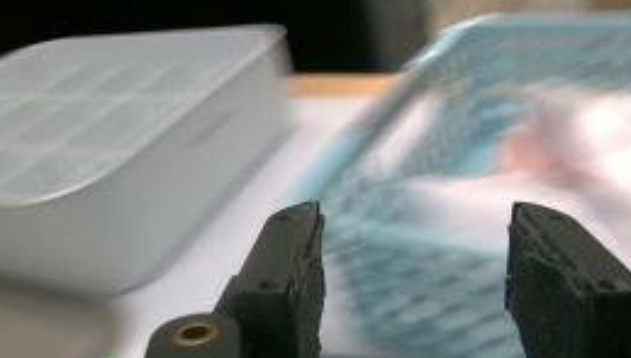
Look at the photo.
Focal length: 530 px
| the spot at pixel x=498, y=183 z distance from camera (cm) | 24 |
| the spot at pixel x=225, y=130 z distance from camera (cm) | 38 |
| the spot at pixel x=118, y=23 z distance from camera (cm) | 143 |
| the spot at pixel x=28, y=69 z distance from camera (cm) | 56 |
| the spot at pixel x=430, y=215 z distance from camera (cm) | 24 |
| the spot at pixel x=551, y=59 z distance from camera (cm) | 32 |
